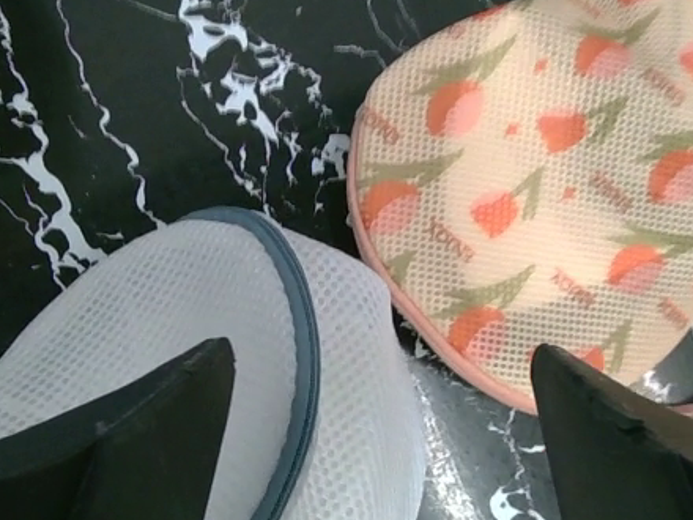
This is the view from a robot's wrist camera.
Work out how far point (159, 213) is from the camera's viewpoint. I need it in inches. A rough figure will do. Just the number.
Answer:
11
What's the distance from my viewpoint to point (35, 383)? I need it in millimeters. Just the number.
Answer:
234
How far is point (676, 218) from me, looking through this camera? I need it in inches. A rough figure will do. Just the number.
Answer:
11
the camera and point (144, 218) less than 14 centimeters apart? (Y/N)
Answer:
N
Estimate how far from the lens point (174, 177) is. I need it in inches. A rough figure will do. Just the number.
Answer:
12
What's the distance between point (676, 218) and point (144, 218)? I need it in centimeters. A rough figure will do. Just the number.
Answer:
24
